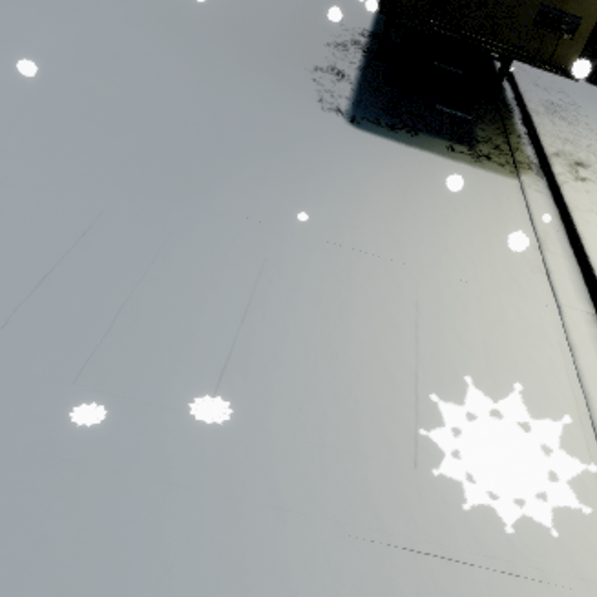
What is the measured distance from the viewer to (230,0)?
11.3 metres

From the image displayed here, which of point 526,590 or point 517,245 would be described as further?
point 517,245

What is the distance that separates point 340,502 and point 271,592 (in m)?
0.69

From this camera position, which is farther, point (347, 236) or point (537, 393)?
point (347, 236)

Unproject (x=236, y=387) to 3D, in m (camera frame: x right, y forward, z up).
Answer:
(-0.40, 3.97, -0.61)

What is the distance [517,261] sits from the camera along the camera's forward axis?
6.21 m

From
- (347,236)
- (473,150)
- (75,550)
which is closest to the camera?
(75,550)

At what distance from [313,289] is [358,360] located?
0.86 m

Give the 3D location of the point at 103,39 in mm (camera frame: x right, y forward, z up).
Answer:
(-2518, 8278, 3394)

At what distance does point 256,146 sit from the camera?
22.5ft

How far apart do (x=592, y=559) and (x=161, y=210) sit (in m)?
4.38

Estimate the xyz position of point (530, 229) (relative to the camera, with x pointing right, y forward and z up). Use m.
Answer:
(2.84, 6.90, 0.83)

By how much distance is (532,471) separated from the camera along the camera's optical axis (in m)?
0.60

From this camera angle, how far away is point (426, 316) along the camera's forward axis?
506cm

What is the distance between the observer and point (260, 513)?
328 cm

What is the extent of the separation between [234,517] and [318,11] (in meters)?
11.5

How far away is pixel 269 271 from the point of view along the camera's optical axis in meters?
5.08

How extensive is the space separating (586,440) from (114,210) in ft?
14.2

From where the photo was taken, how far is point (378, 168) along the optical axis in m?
7.21

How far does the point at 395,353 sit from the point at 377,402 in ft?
1.96

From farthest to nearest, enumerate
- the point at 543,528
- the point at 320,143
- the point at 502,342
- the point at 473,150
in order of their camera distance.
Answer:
the point at 473,150, the point at 320,143, the point at 502,342, the point at 543,528

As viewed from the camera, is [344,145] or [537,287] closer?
[537,287]

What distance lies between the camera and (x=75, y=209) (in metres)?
5.16
